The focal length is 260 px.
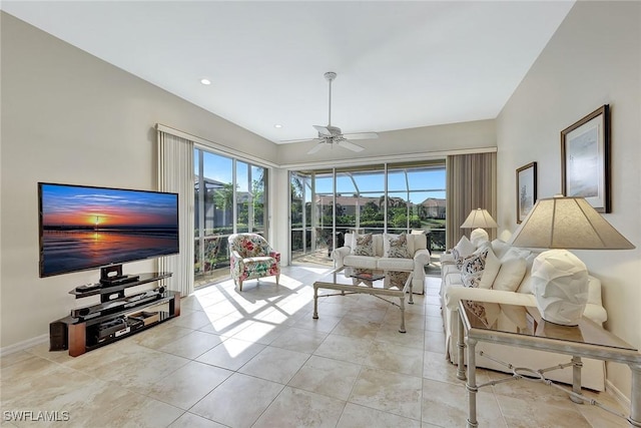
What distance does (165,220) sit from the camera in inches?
133

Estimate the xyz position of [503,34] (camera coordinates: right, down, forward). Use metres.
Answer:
(1.84, -1.81, 2.61)

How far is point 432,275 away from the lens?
5414 millimetres

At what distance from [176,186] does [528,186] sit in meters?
4.89

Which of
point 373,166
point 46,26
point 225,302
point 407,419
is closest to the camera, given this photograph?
point 407,419

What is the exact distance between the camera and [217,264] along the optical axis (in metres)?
5.03

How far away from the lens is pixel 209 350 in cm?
250

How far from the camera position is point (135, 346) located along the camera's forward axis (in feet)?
8.43

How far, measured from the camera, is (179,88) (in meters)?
3.77

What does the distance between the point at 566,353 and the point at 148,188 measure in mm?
4447

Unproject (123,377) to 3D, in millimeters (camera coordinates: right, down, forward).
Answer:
(-1583, 1313, 2084)

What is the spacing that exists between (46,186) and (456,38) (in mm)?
4200

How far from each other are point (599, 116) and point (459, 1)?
1.43 m

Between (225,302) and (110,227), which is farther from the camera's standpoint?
(225,302)

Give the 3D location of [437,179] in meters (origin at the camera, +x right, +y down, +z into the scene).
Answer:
(2.47, -0.72, 5.50)

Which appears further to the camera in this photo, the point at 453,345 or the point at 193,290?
the point at 193,290

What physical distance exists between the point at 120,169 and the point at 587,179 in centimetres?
487

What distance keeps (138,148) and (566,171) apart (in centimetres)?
489

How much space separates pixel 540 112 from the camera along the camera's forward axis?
9.66 ft

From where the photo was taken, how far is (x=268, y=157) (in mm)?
6363

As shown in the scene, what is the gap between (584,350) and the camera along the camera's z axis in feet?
4.20

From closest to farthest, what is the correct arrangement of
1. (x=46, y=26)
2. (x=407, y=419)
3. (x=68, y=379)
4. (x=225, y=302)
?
(x=407, y=419), (x=68, y=379), (x=46, y=26), (x=225, y=302)

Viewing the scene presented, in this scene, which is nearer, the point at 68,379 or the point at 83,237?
the point at 68,379
